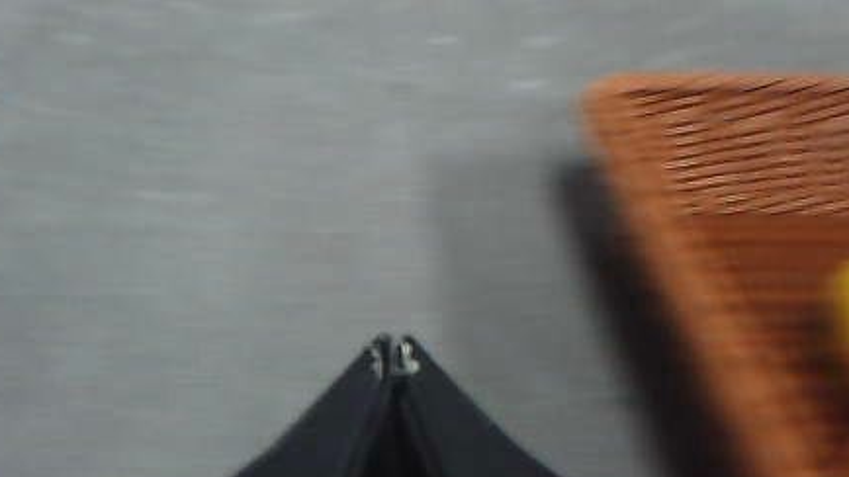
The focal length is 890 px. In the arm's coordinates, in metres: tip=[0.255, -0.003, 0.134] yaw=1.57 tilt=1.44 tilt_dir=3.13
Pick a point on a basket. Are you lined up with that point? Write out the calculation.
Basket: at (754, 245)
Where the gripper would land if it went straight down: below the picture
Gap right in the picture ≈ 0.160 m
Gap up in the picture ≈ 0.216 m
Picture right, in the arm's axes = (cos(yaw), sin(yaw)) = (cos(1.57), sin(1.57)) = (0.001, 1.000)
Picture up, in the arm's axes = (-sin(yaw), cos(yaw)) = (-1.000, 0.001)
Move = gap right × picture right + gap up × picture up = 0.160 × (0.001, 1.000) + 0.216 × (-1.000, 0.001) = (-0.216, 0.160) m
Target = tip + move = (0.255, -0.003) + (-0.216, 0.160) = (0.039, 0.157) m
Distance to move = √((-0.216)² + 0.160²) = 0.269 m
Lined up (within 0.02 m)? 0.269 ≥ 0.02, so no
